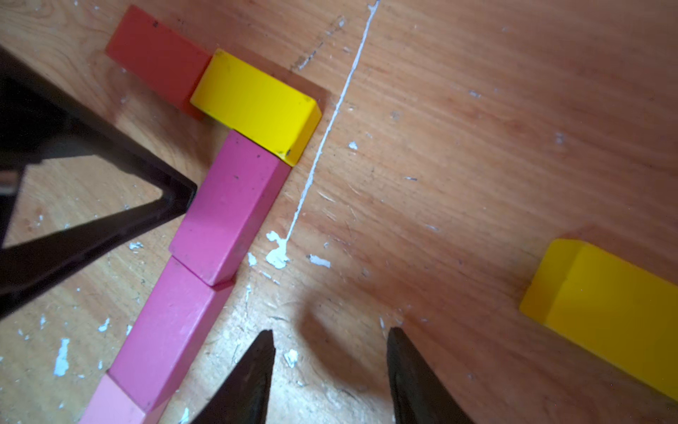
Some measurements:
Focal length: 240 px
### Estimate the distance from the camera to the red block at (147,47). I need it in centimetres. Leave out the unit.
12.6

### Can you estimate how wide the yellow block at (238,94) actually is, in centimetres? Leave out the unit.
2.8

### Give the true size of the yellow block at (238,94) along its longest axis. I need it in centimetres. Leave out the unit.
6.1

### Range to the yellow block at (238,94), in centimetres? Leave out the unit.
11.3

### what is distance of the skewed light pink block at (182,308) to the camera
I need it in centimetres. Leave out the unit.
10.9

